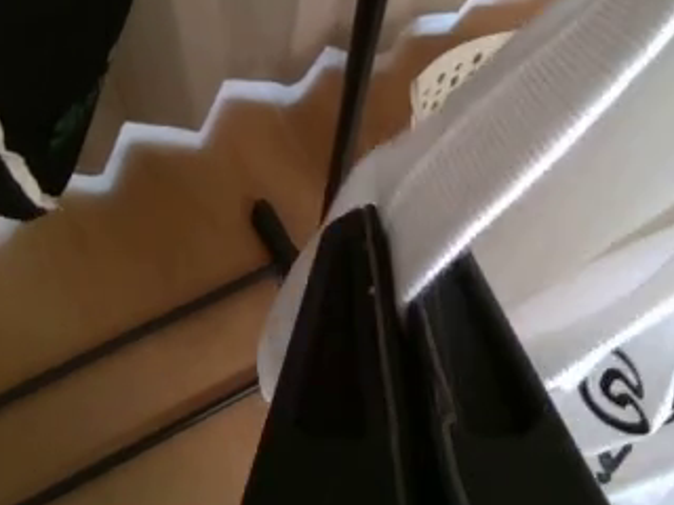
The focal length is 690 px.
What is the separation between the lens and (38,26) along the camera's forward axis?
1.296 feet

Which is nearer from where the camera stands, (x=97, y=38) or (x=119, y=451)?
(x=97, y=38)

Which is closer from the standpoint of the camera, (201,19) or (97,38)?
(97,38)

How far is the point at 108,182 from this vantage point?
4.048 ft

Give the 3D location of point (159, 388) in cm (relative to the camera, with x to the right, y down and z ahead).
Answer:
(-28.0, 21.4, 107.9)

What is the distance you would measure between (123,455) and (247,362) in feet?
0.764

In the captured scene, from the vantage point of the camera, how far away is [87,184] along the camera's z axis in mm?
1224

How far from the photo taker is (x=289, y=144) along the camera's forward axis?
129.8cm

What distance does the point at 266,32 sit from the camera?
1.153 m

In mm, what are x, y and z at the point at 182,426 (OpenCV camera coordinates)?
(-238, 268, 1055)

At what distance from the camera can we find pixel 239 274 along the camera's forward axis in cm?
117.2

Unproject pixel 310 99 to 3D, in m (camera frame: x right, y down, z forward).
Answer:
(-0.050, -0.301, 1.347)

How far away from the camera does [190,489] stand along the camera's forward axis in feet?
3.363

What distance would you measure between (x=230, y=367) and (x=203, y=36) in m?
0.529

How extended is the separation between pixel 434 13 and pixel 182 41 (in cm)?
57.0

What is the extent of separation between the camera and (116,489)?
101.6 cm

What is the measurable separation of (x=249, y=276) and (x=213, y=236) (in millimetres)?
100

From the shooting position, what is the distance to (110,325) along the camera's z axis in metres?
1.116

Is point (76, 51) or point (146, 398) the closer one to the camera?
point (76, 51)

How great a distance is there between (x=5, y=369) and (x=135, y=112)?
47.4cm

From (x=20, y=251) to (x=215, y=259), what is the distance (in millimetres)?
332
